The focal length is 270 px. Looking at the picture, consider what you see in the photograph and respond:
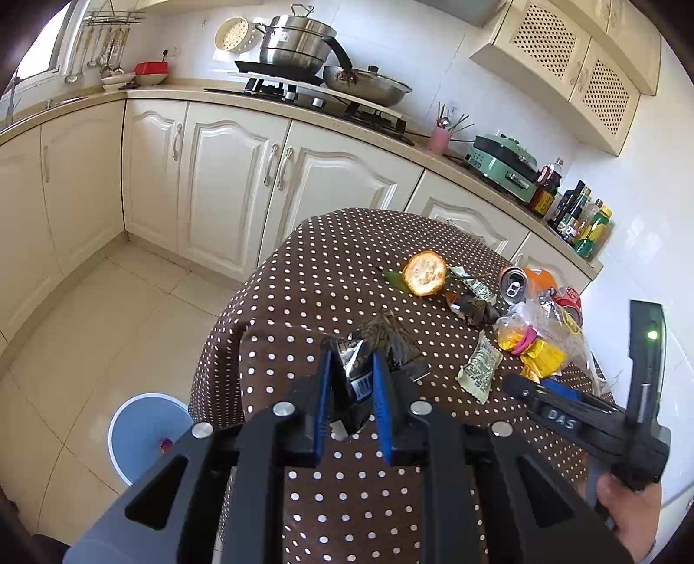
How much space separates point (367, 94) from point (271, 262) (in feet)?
2.609

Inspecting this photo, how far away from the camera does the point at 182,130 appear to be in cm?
67.1

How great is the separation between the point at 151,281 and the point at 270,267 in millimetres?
1091

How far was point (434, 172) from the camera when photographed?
2.177 ft

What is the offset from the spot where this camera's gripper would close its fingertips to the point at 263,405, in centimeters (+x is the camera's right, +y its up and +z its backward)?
(-4.6, -2.8, 0.0)

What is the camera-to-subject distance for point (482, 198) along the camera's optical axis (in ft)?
2.235

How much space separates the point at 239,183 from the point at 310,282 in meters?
0.738

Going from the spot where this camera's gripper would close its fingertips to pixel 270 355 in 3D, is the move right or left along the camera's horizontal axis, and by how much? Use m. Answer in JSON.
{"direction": "left", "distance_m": 0.048}

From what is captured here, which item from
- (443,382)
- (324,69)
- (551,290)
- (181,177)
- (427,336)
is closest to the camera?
(443,382)

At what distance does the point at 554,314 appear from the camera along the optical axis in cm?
22.9

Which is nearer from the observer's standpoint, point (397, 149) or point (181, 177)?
point (397, 149)

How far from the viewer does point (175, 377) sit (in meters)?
0.719

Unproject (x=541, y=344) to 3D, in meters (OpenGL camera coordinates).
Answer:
(0.196, -0.055, -0.216)

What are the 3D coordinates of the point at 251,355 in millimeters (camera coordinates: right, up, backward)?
(-60, -40, -153)

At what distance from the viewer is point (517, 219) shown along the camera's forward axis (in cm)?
68.6

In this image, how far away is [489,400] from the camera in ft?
0.594

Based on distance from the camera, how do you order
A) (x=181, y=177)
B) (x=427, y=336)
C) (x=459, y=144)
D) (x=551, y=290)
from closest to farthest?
(x=427, y=336) → (x=551, y=290) → (x=181, y=177) → (x=459, y=144)

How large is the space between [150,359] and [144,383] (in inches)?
3.99

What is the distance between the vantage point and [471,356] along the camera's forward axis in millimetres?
214

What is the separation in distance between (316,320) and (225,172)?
0.808 meters

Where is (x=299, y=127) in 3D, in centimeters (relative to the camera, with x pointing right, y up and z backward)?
(-14.3, 46.2, -64.7)

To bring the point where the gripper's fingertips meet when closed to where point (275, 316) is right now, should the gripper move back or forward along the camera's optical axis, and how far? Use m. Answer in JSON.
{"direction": "forward", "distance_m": 0.047}

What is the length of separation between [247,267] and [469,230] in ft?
2.666

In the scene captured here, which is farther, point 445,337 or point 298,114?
point 298,114

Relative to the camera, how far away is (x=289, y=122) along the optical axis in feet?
2.108

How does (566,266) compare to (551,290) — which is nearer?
(551,290)

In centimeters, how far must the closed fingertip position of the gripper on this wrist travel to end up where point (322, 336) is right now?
5.0
